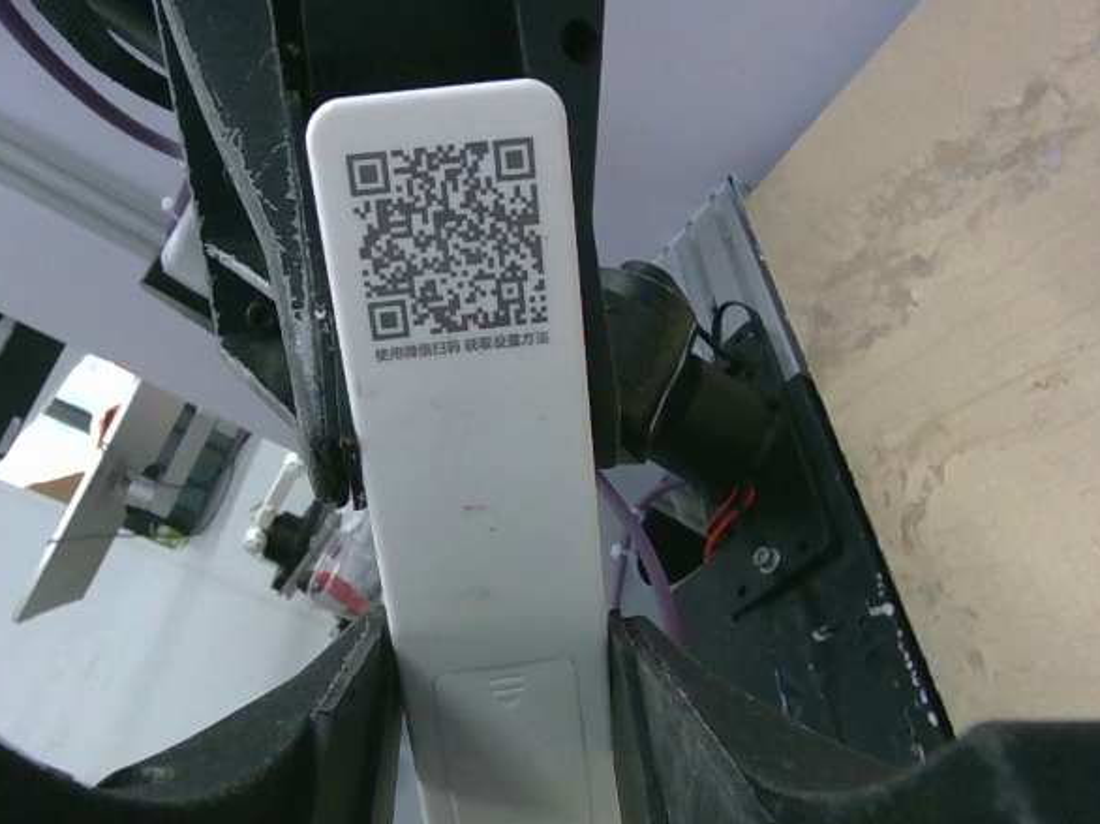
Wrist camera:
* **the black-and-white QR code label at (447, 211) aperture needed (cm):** 2.4
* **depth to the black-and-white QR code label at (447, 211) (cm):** 10.6
